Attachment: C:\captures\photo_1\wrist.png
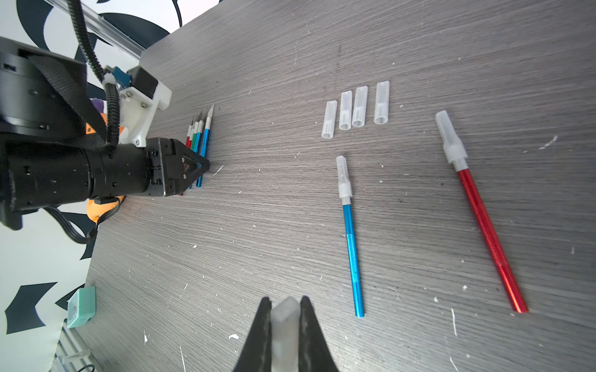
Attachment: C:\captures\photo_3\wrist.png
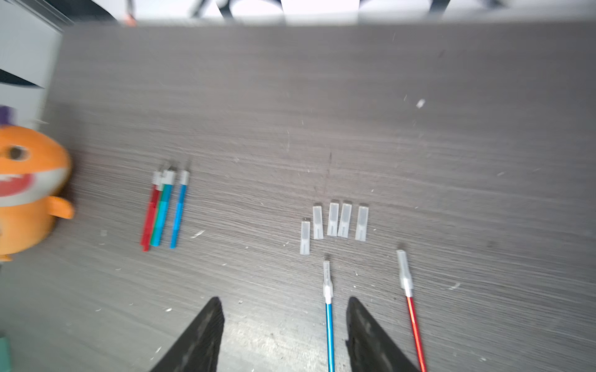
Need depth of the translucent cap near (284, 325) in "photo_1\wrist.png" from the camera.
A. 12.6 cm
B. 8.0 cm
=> B. 8.0 cm
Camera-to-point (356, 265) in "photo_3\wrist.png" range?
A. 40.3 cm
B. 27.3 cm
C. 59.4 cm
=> B. 27.3 cm
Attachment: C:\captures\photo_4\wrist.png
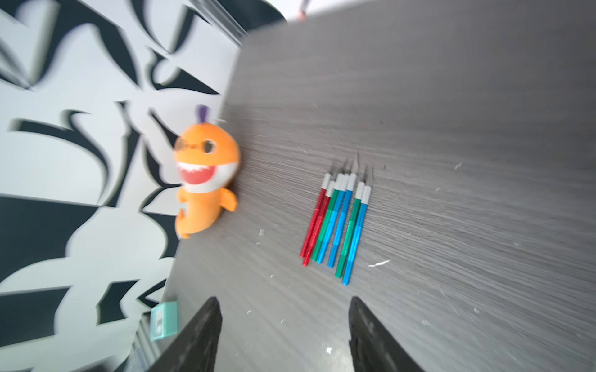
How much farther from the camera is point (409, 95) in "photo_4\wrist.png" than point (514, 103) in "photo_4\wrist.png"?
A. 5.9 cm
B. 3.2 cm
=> A. 5.9 cm
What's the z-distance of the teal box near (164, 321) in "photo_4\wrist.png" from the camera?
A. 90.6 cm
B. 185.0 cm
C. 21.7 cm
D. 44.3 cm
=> D. 44.3 cm
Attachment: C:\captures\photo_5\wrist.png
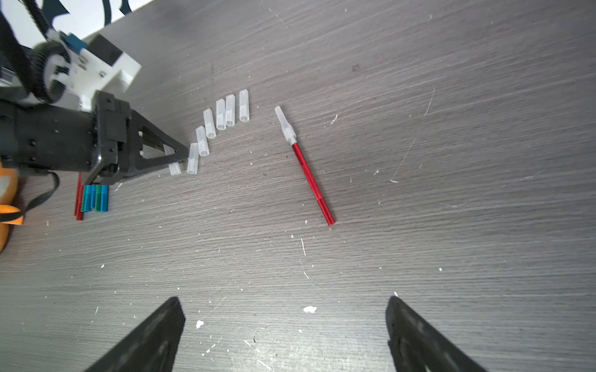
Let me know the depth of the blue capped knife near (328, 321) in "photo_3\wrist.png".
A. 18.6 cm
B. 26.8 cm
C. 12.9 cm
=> B. 26.8 cm
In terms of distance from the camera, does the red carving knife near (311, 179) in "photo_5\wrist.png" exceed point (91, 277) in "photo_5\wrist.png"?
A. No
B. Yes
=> A. No
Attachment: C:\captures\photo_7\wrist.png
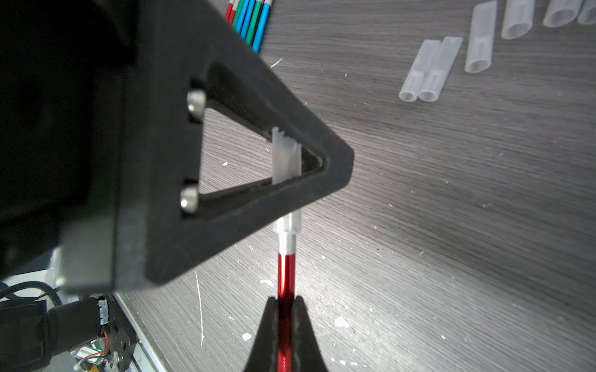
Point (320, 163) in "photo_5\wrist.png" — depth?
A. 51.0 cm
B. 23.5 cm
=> B. 23.5 cm
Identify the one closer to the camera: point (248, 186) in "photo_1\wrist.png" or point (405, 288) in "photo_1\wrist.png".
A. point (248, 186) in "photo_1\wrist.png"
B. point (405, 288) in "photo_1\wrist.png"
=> B. point (405, 288) in "photo_1\wrist.png"
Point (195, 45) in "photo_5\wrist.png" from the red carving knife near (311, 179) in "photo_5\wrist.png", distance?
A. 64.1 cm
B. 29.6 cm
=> B. 29.6 cm
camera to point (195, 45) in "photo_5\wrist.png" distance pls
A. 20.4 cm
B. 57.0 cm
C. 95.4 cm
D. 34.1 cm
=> D. 34.1 cm
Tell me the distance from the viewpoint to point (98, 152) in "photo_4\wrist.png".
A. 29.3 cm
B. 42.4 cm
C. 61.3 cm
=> B. 42.4 cm
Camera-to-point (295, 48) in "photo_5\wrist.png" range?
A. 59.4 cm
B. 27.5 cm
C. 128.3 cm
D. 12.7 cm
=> B. 27.5 cm
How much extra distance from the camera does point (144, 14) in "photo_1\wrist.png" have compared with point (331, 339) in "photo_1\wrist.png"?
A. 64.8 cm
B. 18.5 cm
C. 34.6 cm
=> C. 34.6 cm
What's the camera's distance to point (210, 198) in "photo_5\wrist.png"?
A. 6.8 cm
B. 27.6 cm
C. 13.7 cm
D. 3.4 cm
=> B. 27.6 cm
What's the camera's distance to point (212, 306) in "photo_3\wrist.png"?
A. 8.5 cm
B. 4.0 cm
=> A. 8.5 cm
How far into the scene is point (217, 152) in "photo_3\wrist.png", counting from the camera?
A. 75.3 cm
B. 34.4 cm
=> B. 34.4 cm
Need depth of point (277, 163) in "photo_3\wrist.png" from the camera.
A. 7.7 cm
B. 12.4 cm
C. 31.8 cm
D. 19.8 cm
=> C. 31.8 cm
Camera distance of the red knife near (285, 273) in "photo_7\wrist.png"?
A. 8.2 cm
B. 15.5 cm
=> A. 8.2 cm
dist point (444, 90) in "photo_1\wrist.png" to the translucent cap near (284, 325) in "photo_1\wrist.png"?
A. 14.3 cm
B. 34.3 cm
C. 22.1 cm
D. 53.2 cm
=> C. 22.1 cm
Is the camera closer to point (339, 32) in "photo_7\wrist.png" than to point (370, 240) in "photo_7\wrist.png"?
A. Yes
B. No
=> B. No
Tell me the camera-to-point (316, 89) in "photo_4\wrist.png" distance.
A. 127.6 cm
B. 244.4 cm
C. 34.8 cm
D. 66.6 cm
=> C. 34.8 cm
